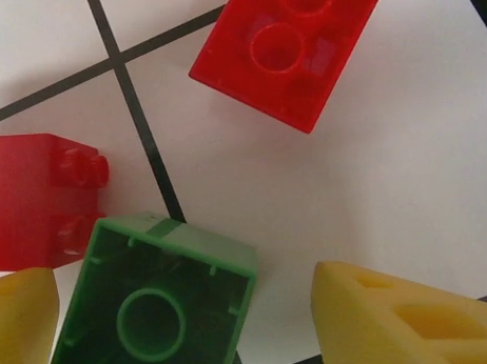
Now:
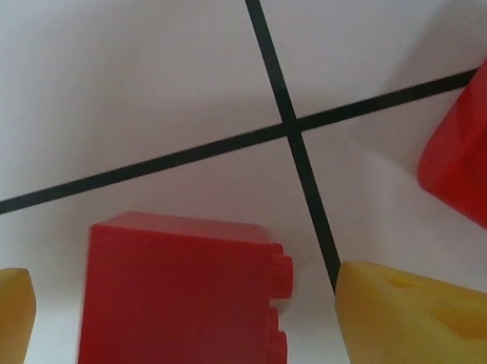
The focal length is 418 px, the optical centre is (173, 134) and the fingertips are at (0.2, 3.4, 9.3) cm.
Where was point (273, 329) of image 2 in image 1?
[85, 212]
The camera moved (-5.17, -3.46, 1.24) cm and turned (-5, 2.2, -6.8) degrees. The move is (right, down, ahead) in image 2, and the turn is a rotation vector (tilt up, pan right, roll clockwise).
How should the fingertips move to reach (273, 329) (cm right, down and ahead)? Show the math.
Same point in image 1: (85, 212)
Lens distortion: small
Corrected for the turn = (85, 212) rotated by (5, -2.2, 6.8) degrees = (63, 164)
Shift in x = 63 − 273 = -210 px
Pixels from centre = 63 − 173 = -110 px
Depth = (focal length × move right − pixels from centre × move ahead) / shift = (418 × (-5.17) − (-110) × 1.24) / (-210) = (-2161.06 − (-136.4)) / (-210) = -2024.66 / (-210) = 9.6 cm
Right of the camera = (x − centre x) × depth / focal length = (273 − 173) × 9.6 / 418 = 2.3 cm
Down from the camera = (y − centre y) × depth / focal length = (329 − 134) × 9.6 / 418 = 4.5 cm
From the fingertips = (right, down, depth) − fingertips = (2.3, 4.5, 9.6) − (0.2, 3.4, 9.3) = (2.1, 1.1, 0.3) cm
Between the fingers? maybe
